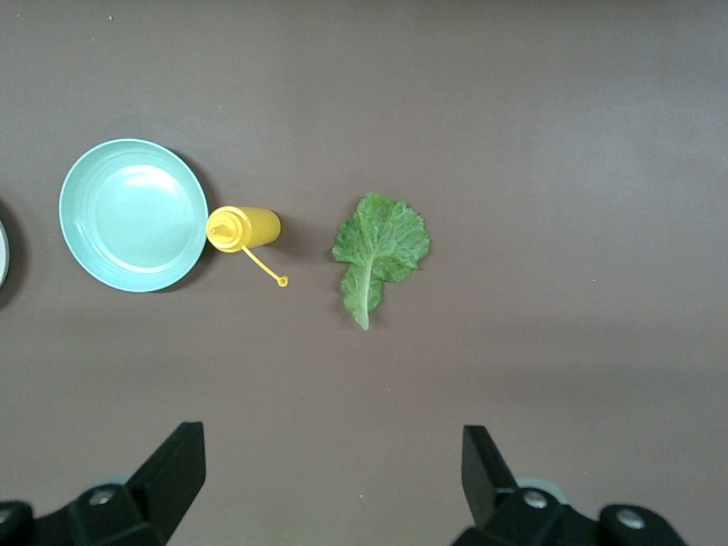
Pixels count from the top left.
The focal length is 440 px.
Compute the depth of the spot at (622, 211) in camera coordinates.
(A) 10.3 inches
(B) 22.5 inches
(B) 22.5 inches
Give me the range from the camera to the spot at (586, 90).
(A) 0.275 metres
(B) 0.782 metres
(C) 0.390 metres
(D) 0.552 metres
(D) 0.552 metres
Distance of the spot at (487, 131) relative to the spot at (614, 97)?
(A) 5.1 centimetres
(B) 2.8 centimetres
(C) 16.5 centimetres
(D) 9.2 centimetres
(C) 16.5 centimetres
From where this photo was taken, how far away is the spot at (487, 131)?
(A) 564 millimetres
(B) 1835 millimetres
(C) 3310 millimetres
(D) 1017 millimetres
(A) 564 millimetres
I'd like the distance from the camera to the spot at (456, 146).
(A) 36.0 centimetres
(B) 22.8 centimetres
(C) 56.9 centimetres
(C) 56.9 centimetres
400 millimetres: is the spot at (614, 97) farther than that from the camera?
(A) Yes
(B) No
(A) Yes
